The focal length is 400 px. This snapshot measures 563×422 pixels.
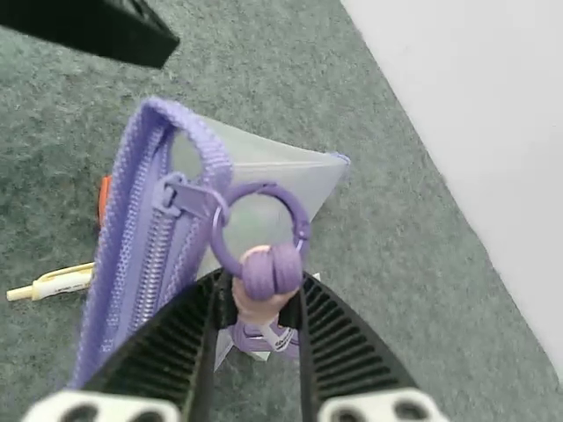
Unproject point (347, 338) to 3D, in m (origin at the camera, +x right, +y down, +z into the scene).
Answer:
(0.014, 0.031, 0.097)

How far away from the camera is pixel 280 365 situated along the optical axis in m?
0.292

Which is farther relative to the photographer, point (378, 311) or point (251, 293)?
point (378, 311)

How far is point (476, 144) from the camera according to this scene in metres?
0.454

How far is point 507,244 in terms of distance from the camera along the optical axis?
1.568ft

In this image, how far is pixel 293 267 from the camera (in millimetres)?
108

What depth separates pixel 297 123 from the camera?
381mm

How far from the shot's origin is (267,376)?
0.285 m

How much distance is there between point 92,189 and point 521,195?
0.429 m

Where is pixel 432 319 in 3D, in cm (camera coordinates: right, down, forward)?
(14.2, 10.9, 40.0)

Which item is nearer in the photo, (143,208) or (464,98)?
(143,208)

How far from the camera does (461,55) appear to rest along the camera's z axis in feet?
1.403

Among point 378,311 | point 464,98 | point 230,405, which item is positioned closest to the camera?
point 230,405

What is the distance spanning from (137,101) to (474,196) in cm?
38.7

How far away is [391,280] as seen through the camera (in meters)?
0.385

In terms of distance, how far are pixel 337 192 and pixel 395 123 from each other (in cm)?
14.8

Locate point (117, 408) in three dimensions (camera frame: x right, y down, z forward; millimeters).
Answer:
(-31, 35, 71)

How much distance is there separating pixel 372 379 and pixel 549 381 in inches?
20.71

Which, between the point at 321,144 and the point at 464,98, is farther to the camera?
the point at 464,98

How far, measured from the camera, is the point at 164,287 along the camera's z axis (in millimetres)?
127

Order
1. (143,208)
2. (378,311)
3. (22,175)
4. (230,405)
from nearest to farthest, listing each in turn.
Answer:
(143,208) → (22,175) → (230,405) → (378,311)

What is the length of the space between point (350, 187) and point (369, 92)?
13.7 cm

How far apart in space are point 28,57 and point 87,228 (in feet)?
0.399
